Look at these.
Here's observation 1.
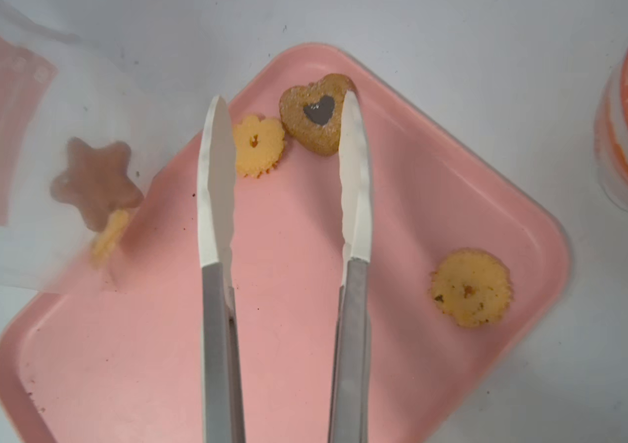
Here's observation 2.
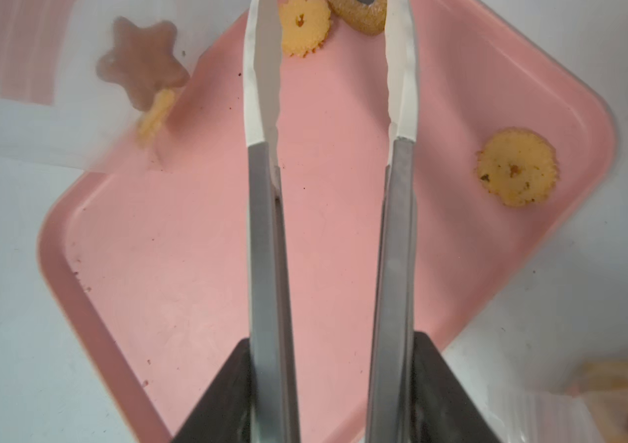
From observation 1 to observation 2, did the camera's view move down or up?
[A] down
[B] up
[A]
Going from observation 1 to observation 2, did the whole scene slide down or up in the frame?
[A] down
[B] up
[B]
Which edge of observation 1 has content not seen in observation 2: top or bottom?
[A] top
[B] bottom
[A]
